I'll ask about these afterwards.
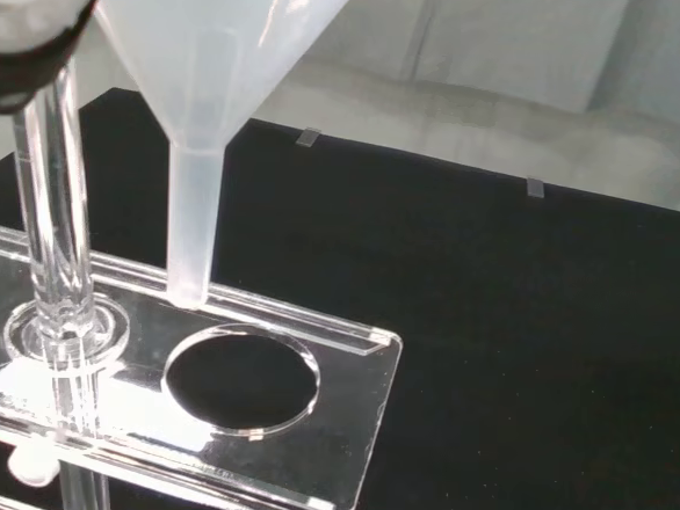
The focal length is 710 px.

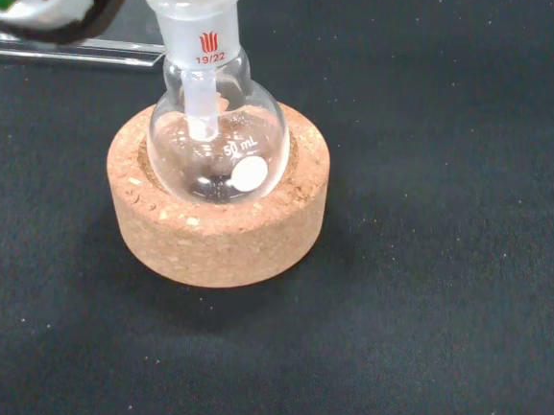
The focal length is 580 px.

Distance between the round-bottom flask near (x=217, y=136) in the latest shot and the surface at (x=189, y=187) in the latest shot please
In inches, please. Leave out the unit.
0.8
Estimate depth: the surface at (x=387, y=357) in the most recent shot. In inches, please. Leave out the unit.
7.3
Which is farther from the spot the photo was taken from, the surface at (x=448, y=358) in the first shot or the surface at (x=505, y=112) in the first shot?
surface at (x=505, y=112) in the first shot
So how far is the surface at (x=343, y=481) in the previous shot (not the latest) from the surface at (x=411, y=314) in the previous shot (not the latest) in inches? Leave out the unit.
14.6
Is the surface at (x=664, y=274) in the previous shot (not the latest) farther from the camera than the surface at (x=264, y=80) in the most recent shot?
Yes
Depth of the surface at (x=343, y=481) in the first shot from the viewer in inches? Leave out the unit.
7.2
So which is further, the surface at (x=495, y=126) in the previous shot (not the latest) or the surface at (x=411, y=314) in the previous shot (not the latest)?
surface at (x=495, y=126) in the previous shot (not the latest)
